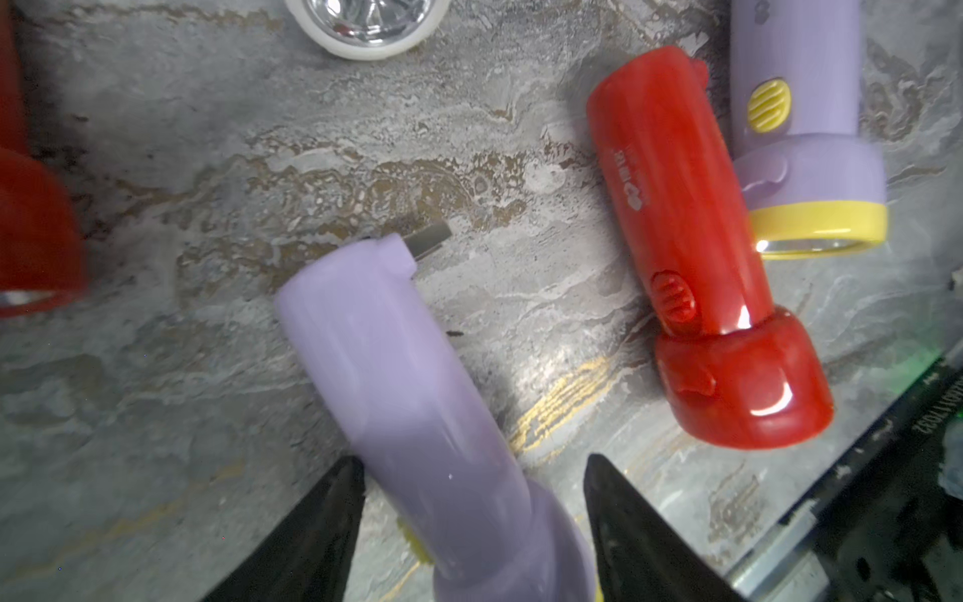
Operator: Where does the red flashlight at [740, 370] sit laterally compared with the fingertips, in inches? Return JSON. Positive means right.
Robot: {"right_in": 3.2}
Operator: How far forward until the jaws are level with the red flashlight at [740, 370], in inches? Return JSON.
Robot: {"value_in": 0.7}
